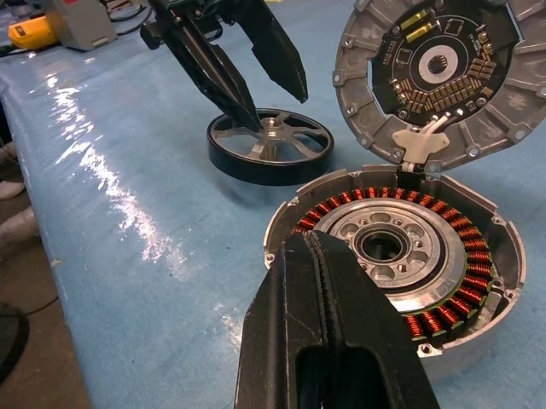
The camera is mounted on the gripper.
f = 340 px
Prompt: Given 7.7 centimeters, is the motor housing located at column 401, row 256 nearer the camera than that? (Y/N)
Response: N

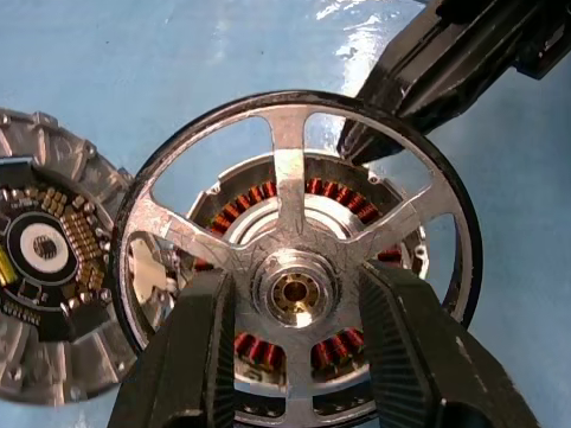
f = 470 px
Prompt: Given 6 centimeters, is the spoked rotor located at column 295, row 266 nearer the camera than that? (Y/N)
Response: N

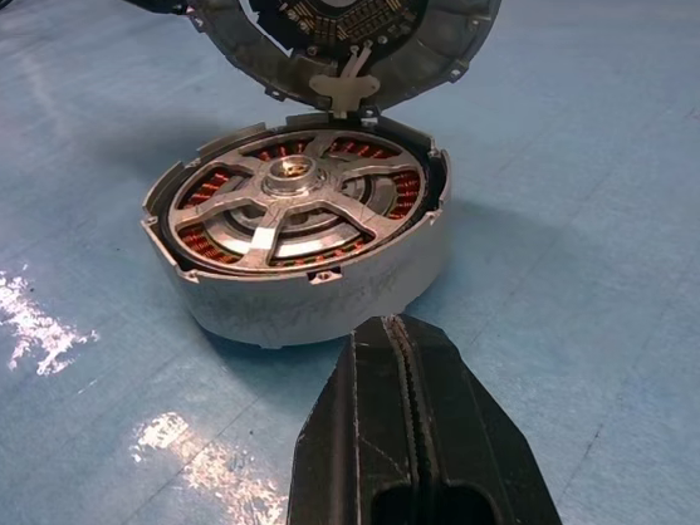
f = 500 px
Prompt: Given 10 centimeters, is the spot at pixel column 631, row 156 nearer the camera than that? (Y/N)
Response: N

